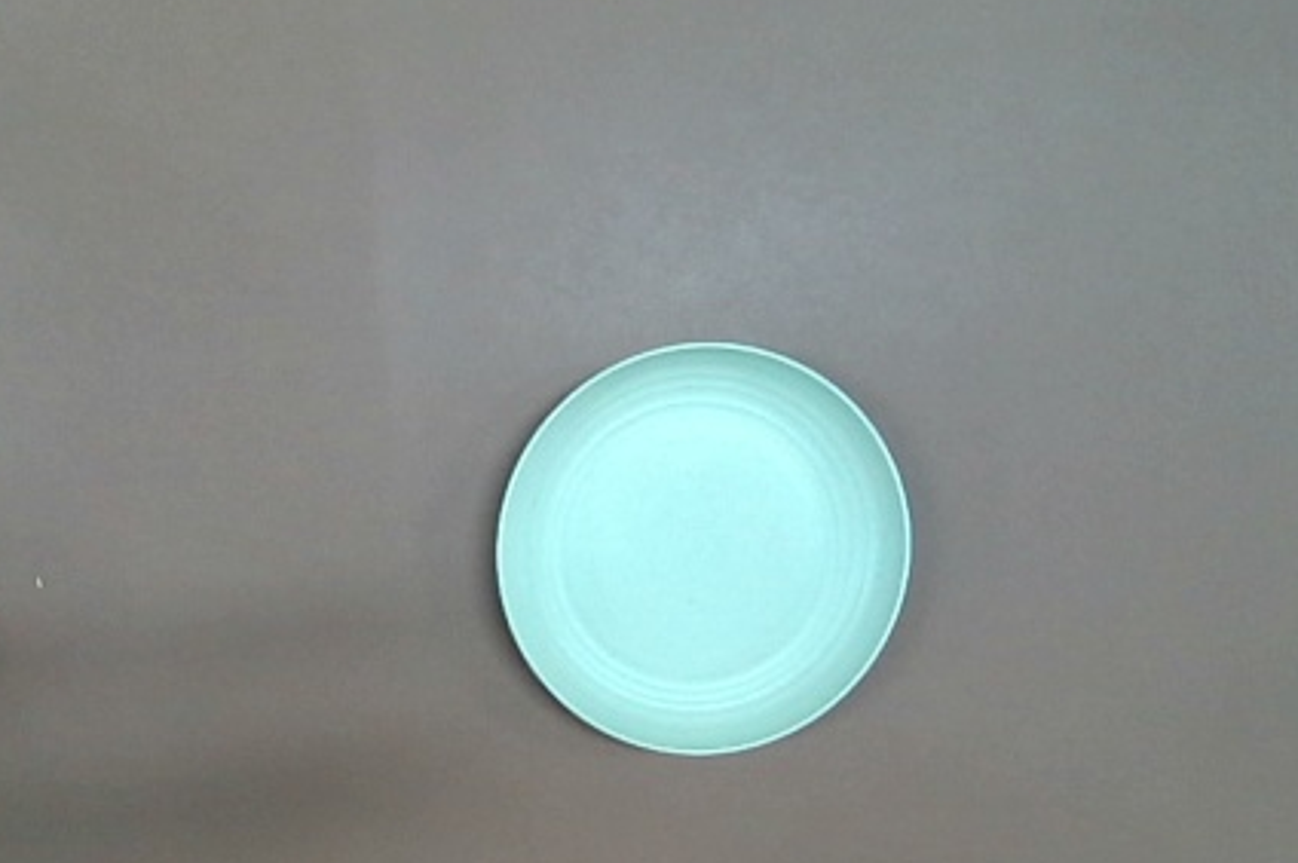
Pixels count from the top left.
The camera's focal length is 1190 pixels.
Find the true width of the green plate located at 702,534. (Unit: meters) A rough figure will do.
0.23 m.
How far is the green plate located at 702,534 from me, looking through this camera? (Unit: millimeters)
663 mm.
